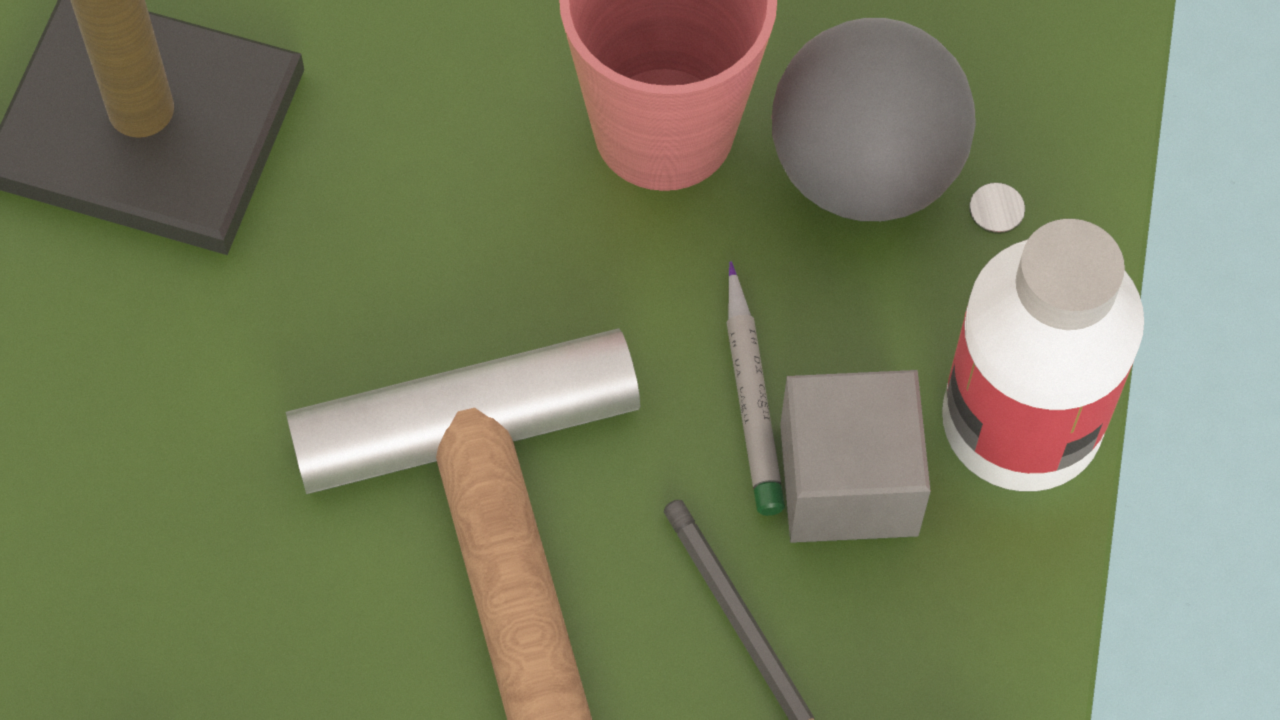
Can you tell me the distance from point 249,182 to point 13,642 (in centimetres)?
17.1

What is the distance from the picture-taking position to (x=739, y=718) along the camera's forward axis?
34.89 inches

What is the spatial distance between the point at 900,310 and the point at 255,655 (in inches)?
9.42

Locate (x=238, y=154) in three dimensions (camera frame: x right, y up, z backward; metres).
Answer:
(-0.134, 0.068, -0.951)

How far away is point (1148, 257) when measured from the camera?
5.681 ft

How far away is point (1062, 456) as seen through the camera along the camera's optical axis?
2.935 ft

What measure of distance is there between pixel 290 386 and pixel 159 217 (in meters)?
0.072

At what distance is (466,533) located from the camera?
889 mm

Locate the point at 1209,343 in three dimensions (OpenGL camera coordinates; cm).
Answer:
(34.1, 1.0, -170.8)

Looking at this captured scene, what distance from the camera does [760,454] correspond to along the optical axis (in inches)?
35.96

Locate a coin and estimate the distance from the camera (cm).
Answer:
[997, 208], 95.9 cm

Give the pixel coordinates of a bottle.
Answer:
[1042, 357]

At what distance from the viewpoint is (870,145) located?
2.970 feet

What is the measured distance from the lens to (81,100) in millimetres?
959

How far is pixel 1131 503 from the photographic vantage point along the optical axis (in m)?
1.665

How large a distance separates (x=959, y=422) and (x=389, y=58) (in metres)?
0.238

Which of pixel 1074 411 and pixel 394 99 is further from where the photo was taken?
pixel 394 99

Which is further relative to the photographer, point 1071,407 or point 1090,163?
point 1090,163
